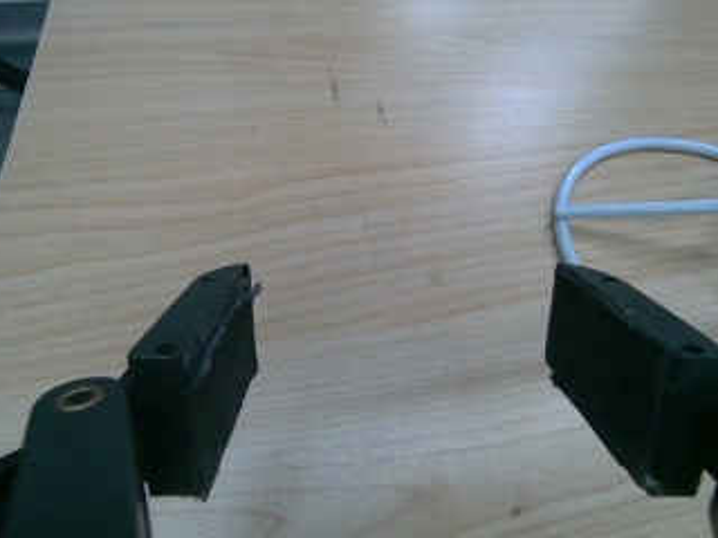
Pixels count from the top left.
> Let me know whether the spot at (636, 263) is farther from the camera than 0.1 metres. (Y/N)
Y
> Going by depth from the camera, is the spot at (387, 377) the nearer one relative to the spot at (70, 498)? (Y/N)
N
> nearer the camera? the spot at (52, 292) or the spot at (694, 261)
the spot at (52, 292)
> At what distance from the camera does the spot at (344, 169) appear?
about 0.217 metres
